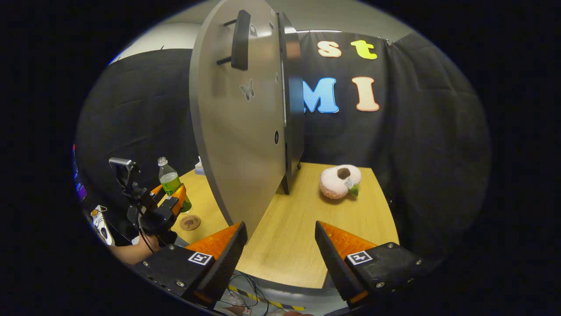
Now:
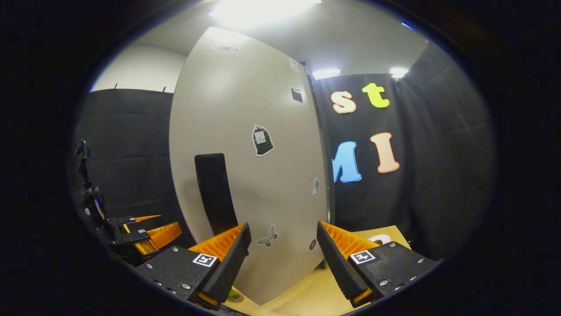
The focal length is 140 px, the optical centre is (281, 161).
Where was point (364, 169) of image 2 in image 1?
[342, 103]
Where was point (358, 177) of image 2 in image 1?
[336, 109]
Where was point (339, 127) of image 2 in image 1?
[321, 66]
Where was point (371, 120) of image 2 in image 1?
[355, 66]
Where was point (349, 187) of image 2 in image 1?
[326, 117]
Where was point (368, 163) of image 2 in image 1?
[347, 99]
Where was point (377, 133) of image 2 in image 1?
[359, 76]
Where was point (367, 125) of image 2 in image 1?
[350, 69]
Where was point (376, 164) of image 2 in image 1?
[355, 102]
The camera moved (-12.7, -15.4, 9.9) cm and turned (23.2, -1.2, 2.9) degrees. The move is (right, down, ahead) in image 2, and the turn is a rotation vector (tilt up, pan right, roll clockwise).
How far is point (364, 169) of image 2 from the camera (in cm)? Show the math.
In image 1: (342, 103)
Lens distortion: too large to triangulate
Depth ≈ 77.1 cm
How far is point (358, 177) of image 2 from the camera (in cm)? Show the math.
In image 1: (336, 109)
Lens distortion: too large to triangulate
Depth ≈ 76.8 cm
